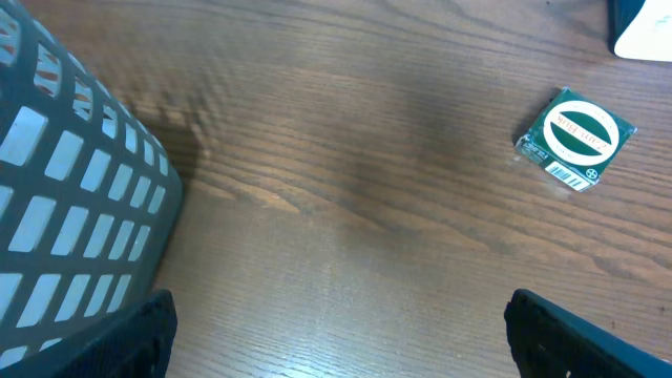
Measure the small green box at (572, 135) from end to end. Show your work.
Physical size ≈ 6.2 cm
Edges: (541, 114), (609, 161)
Apparent size = √((609 - 541)² + (161 - 114)²) = 83 px
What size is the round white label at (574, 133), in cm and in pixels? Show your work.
Physical size ≈ 5.7 cm
Edges: (543, 133), (618, 133)
Apparent size = 618 - 543 = 75 px
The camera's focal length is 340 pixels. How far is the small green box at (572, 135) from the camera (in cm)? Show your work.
Distance from the camera = focal length × physical size / apparent size = 340 × 6.2 / 83 = 25.4 cm
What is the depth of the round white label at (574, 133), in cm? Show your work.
Distance from the camera = focal length × physical size / apparent size = 340 × 5.7 / 75 = 25.8 cm
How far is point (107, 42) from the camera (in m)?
0.379
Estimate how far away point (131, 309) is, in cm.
8.2
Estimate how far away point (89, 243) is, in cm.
19.7
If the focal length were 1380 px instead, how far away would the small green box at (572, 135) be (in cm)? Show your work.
Distance from the camera = focal length × physical size / apparent size = 1380 × 6.2 / 83 = 103.1 cm
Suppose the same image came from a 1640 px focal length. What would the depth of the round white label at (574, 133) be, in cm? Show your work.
Distance from the camera = focal length × physical size / apparent size = 1640 × 5.7 / 75 = 124.6 cm
